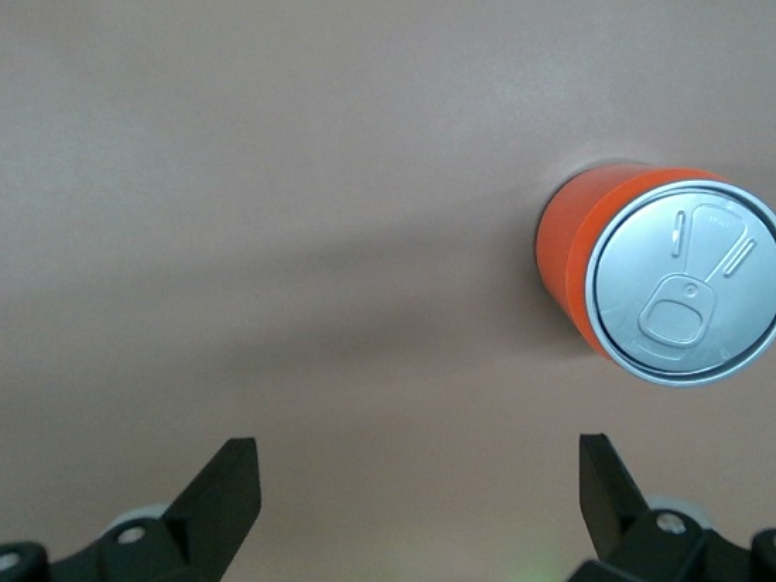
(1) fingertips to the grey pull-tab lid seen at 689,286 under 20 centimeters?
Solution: no
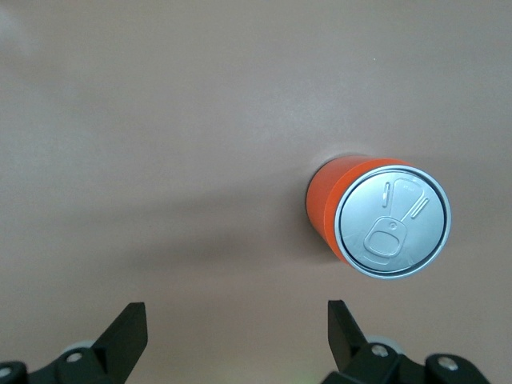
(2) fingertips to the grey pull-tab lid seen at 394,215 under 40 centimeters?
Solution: yes
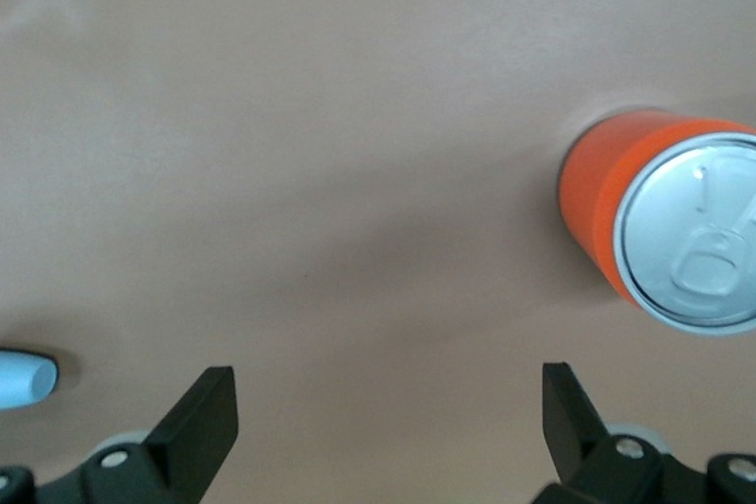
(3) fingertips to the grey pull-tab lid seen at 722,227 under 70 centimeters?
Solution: yes
